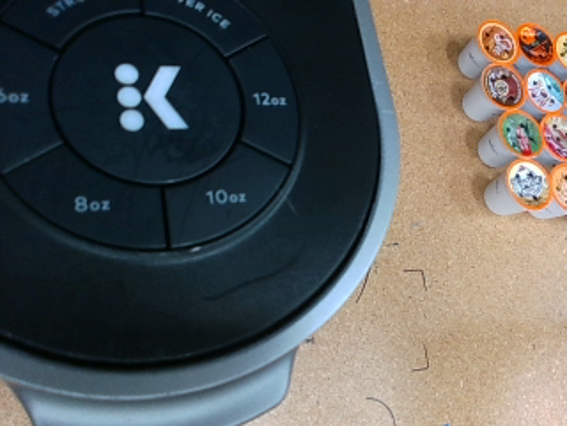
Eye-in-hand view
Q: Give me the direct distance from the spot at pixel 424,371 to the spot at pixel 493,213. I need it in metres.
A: 0.172 m
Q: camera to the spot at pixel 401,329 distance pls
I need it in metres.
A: 0.462 m
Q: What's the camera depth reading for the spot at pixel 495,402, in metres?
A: 0.472 m
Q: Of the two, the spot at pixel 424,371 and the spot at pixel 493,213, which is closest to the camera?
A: the spot at pixel 424,371
